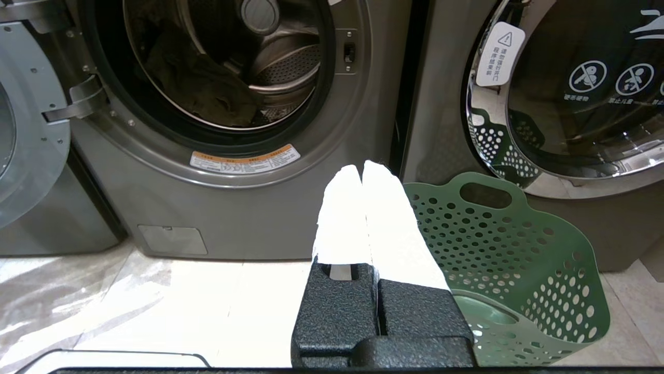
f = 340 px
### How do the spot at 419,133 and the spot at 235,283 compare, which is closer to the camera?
the spot at 419,133

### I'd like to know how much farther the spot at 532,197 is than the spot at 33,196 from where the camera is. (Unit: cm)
10.4 cm

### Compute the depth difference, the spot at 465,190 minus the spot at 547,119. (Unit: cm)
10.8 cm

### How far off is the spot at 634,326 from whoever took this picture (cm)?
81.2 cm

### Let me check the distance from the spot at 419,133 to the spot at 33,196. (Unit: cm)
74.1 cm

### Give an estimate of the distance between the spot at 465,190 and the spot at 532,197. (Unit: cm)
15.5 cm

